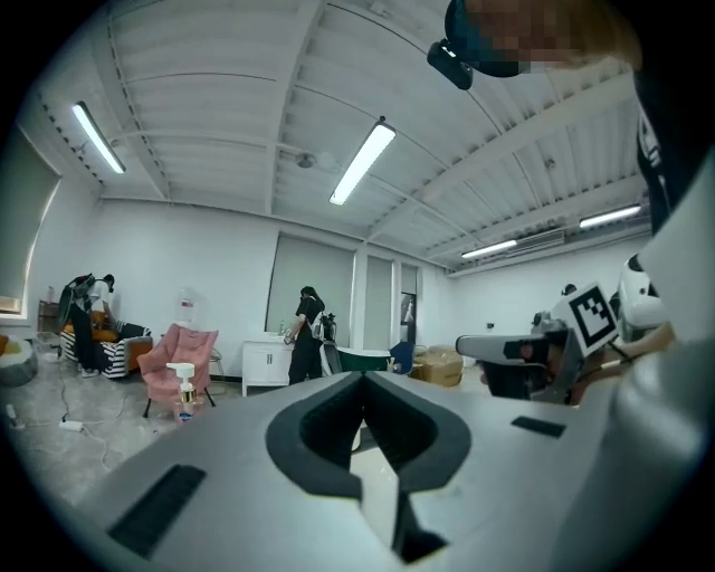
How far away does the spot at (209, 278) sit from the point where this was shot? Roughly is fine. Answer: 211 cm
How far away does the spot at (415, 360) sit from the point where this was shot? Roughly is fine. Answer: 260 cm
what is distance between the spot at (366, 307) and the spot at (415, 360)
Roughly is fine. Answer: 139 cm
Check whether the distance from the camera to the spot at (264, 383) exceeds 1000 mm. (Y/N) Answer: Y
